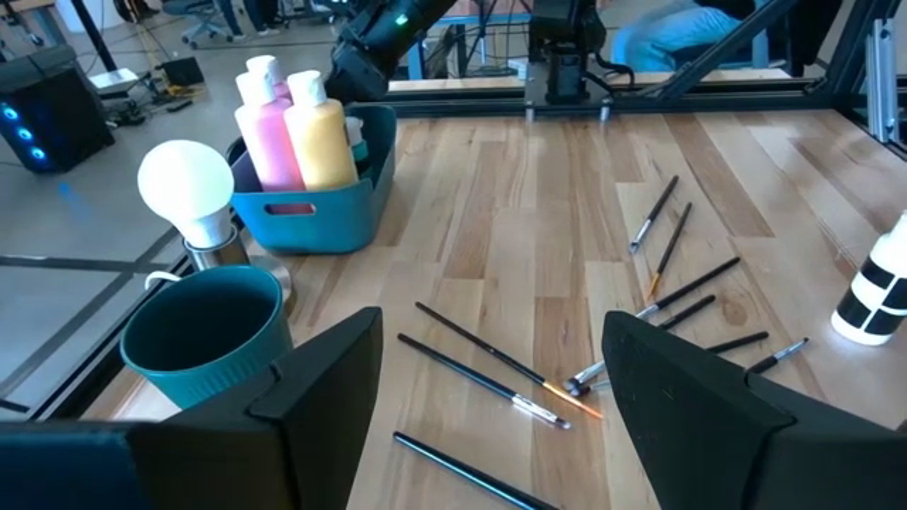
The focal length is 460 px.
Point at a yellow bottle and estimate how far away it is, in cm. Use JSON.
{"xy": [313, 118], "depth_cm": 37.8}
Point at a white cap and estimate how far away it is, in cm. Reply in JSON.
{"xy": [303, 82], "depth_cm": 37.1}
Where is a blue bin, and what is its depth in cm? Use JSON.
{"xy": [332, 231], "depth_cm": 42.7}
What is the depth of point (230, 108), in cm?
348.6
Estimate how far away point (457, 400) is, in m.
0.31
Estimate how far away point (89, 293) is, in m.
1.82
